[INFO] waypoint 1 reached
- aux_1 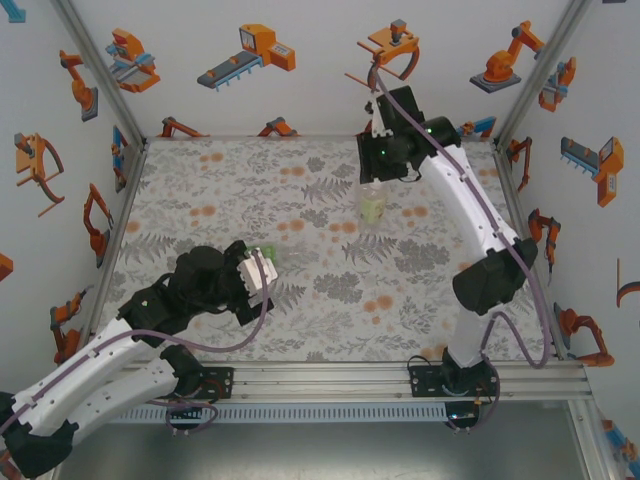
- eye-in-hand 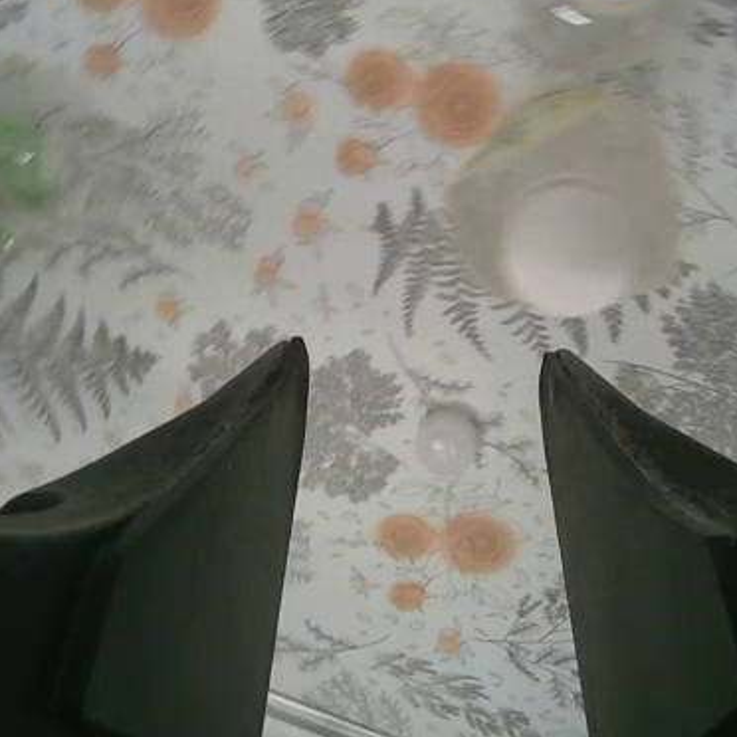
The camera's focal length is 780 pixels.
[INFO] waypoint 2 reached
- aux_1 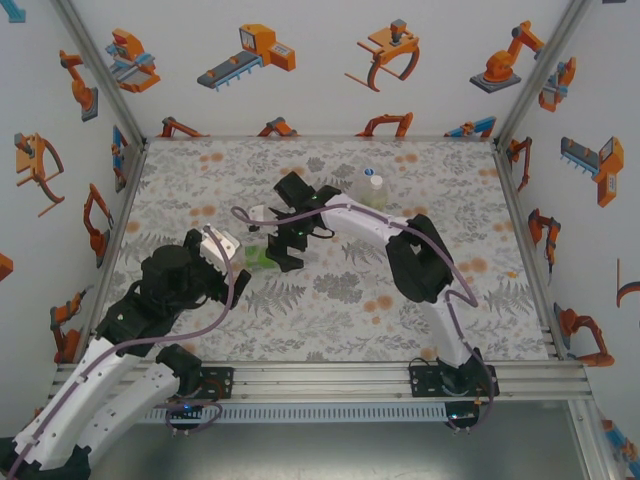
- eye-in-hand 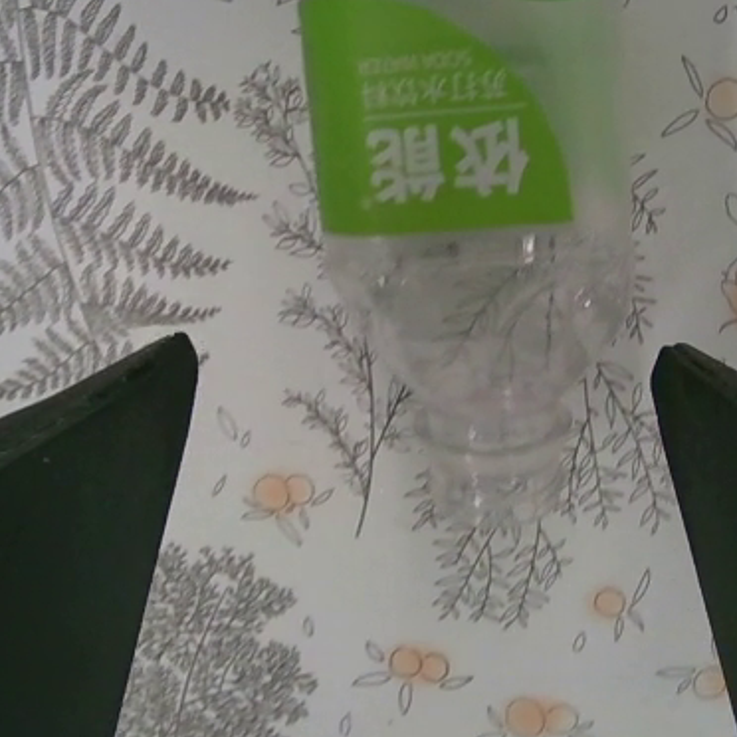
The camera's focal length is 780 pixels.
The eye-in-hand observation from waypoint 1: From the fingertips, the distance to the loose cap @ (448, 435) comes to 28 cm.
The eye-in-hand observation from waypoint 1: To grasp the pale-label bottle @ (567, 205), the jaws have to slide right.
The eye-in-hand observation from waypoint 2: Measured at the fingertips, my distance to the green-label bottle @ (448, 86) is 5 cm.
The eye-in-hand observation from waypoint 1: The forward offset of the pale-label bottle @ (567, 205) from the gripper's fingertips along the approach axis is 3 cm.
